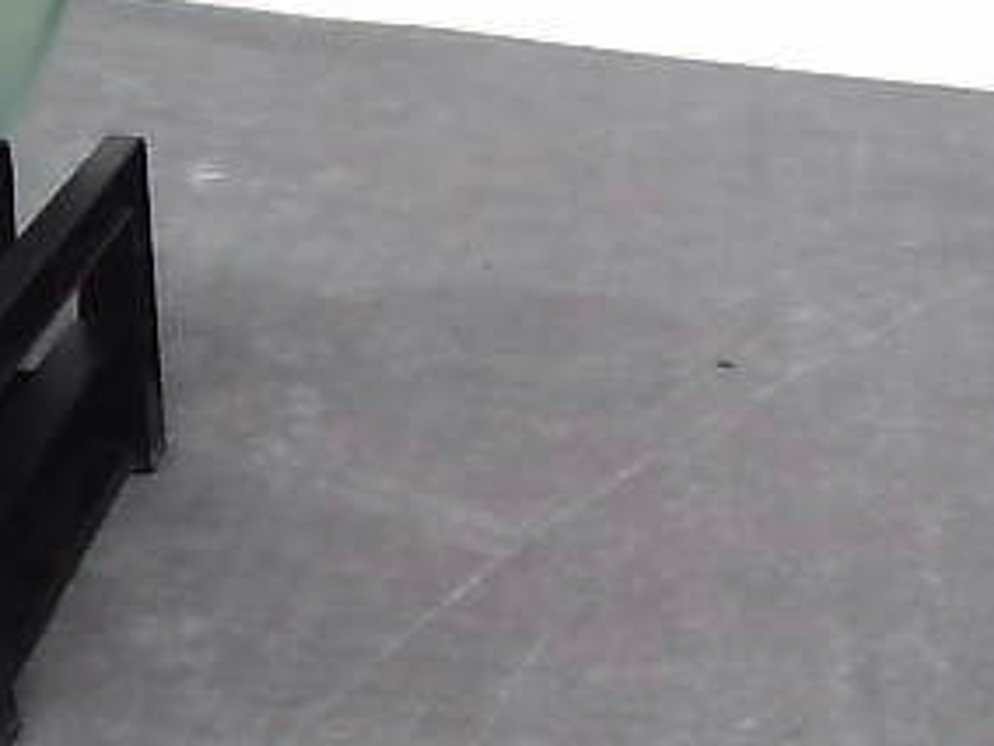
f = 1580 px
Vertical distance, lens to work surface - 21 centimetres
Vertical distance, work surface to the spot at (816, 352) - 0 centimetres
